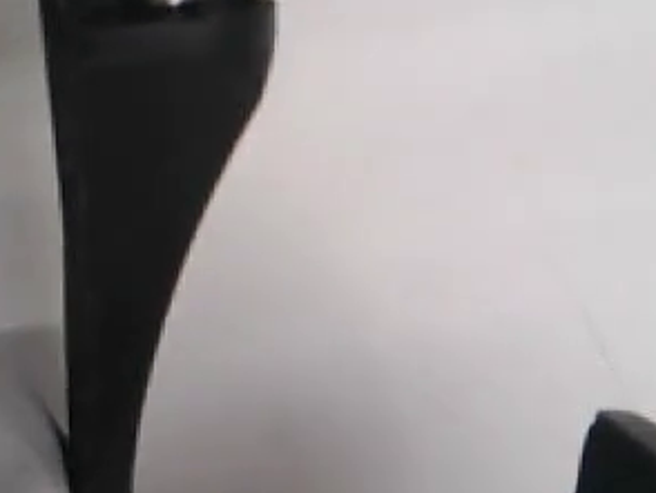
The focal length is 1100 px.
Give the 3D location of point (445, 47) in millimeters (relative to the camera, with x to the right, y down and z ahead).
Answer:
(22, -38, 211)

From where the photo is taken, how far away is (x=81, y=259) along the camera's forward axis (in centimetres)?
12.5

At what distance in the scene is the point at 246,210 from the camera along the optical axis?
0.192 meters

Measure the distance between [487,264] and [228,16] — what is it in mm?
89

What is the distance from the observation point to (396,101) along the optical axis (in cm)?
20.5

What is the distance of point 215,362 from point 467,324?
1.68 inches

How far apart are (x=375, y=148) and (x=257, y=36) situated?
0.276ft

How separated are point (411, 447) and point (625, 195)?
0.201 feet

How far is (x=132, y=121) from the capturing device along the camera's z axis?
115 mm

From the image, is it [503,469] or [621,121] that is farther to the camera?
[621,121]

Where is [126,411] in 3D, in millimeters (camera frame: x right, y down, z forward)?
(-26, 21, 140)

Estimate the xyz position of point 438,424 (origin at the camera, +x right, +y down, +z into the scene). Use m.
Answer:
(0.017, 0.029, 0.179)

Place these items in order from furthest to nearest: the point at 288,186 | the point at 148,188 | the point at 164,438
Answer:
the point at 288,186 > the point at 164,438 > the point at 148,188

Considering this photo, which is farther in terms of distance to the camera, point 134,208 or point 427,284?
point 427,284

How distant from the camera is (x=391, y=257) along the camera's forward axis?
7.52 inches

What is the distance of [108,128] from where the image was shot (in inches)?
4.50

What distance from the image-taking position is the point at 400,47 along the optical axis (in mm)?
210

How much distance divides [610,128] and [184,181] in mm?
110

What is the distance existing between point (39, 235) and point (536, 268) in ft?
0.281

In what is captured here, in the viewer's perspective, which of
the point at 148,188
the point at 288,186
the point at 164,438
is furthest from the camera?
the point at 288,186

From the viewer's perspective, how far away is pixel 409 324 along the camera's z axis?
0.610ft

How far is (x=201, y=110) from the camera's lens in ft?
0.382

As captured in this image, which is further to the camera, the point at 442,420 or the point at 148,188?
the point at 442,420
